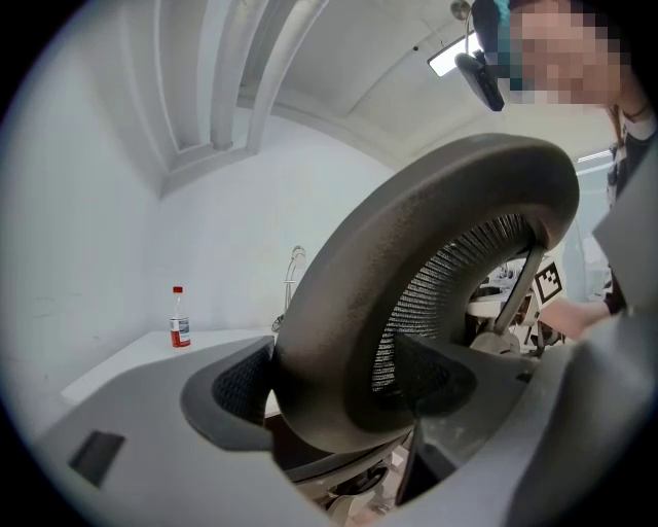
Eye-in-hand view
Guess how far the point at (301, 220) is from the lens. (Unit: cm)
It's about 100.3 cm away.
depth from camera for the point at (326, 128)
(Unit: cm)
It's 143.7 cm away.
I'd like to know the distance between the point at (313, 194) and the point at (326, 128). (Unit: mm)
It's about 1095 mm.
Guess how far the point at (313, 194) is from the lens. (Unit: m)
1.076 m.
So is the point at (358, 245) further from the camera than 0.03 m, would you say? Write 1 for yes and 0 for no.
1
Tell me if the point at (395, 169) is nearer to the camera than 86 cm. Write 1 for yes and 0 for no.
0
